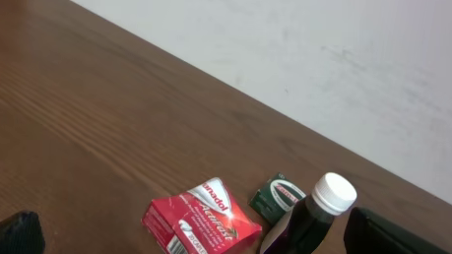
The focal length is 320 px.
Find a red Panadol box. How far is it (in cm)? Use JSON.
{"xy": [196, 221], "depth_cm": 27.2}
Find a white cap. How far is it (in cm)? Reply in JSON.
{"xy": [334, 194], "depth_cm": 25.6}
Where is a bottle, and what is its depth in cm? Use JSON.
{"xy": [294, 236], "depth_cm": 27.5}
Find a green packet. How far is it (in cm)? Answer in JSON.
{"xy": [277, 196], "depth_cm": 36.0}
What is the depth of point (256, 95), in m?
0.624
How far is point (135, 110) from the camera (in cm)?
44.3
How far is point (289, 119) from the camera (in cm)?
61.1
